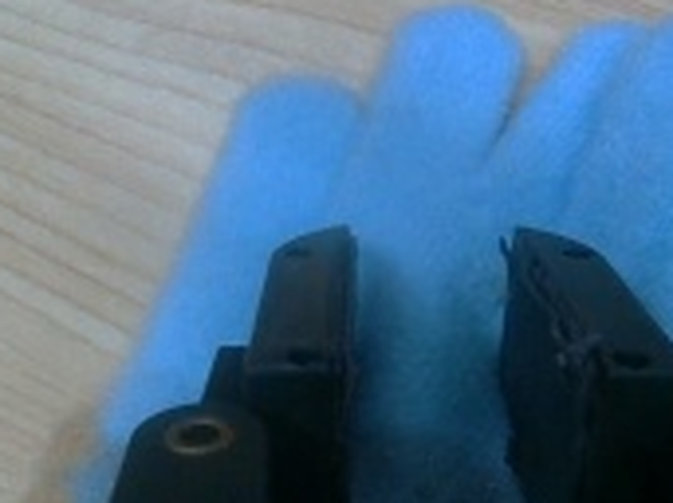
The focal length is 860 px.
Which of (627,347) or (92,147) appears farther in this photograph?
(92,147)

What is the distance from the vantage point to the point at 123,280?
0.126 m

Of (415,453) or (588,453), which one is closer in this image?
(588,453)

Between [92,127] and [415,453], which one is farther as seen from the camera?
[92,127]

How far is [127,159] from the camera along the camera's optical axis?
0.136 meters

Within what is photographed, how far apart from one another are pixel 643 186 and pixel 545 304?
30 mm

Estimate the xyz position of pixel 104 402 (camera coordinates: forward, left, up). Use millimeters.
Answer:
(117, 32, -21)

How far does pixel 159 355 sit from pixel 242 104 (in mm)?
48

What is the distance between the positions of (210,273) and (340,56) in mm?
48

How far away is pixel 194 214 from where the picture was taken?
4.88 inches

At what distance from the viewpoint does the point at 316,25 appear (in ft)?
0.471

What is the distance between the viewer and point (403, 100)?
116 mm

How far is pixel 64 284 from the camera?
0.127m

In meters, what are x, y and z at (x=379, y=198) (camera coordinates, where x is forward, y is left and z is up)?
(0.109, -0.006, 0.007)

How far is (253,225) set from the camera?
0.371 feet

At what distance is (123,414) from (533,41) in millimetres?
85

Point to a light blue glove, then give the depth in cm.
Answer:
(611, 108), 10.7 cm

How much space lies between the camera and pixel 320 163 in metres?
0.115
